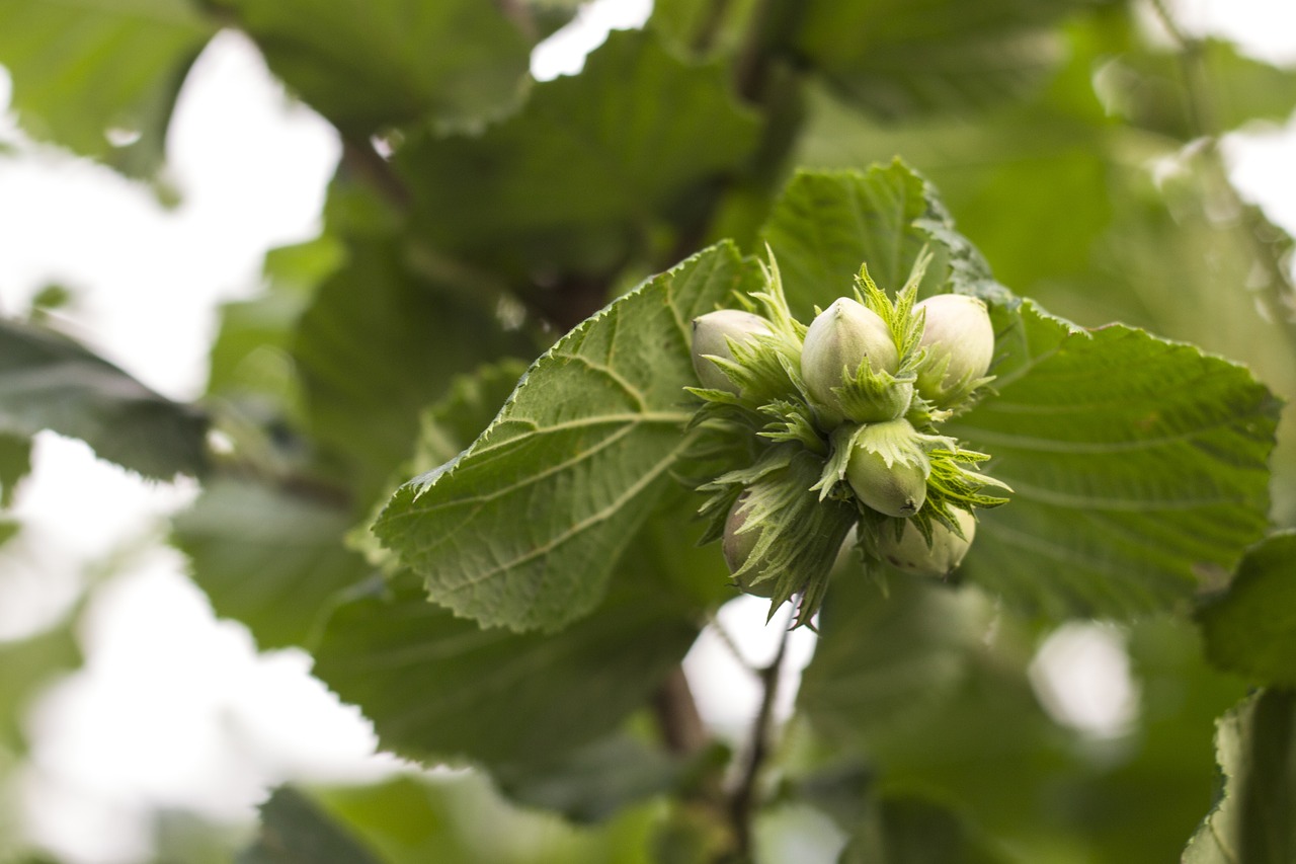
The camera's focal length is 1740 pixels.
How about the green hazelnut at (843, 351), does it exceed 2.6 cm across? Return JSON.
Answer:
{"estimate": false}
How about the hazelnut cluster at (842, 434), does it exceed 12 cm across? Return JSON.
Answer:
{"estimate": false}
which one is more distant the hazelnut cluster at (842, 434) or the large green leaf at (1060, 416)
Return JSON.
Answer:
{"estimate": "large green leaf"}
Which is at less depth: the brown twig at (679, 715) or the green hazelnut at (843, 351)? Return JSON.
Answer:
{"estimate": "green hazelnut"}
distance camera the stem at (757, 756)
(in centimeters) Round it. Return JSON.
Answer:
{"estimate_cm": 37}
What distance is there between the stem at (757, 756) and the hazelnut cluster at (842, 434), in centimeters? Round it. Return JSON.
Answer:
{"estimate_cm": 14}
